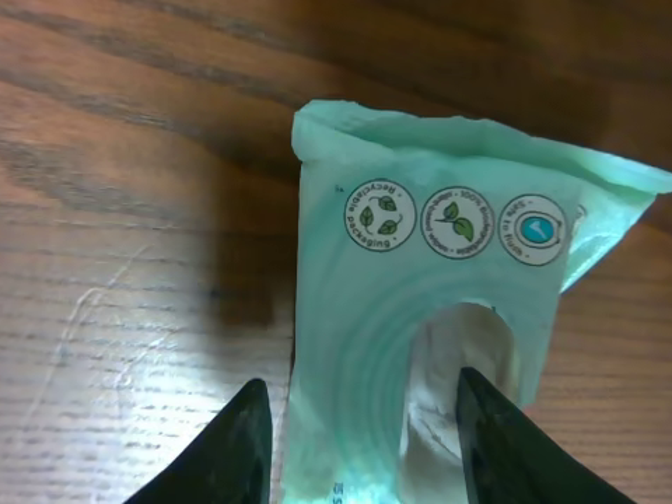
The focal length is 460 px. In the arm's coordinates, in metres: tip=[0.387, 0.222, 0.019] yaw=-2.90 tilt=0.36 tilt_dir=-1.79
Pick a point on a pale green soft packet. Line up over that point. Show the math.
Pale green soft packet: pixel (454, 266)
Going straight down, the gripper lands at: (346, 399)
Error right in the image ≈ 0.023 m
Error up in the image ≈ 0.031 m
Image right, in the arm's axes = (cos(yaw), sin(yaw)) = (cos(-2.90), sin(-2.90)) = (-0.971, -0.239)
Image up, in the arm's axes = (-sin(yaw), cos(yaw)) = (0.239, -0.971)
Move = error right · image right + error up · image up = 0.023 · (-0.971, -0.239) + 0.031 · (0.239, -0.971) = (-0.015, -0.036) m
New position = tip + move = (0.387, 0.222) + (-0.015, -0.036) = (0.372, 0.186) m
Length of the move = √((-0.015)² + (-0.036)²) = 0.039 m
Already lined up (within 0.02 m)? 0.039 ≥ 0.02, so no
